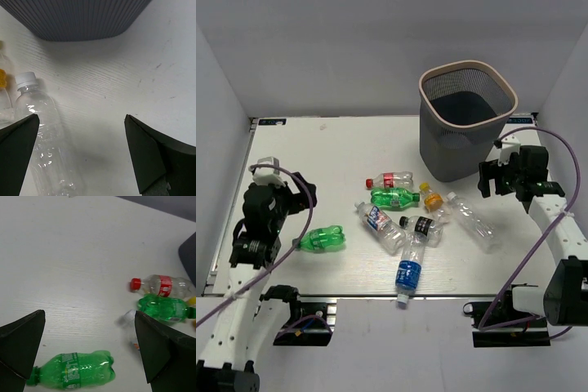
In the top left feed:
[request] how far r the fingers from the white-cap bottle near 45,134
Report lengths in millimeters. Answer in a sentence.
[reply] The white-cap bottle near 45,134 lies roughly 154 millimeters from the fingertips.
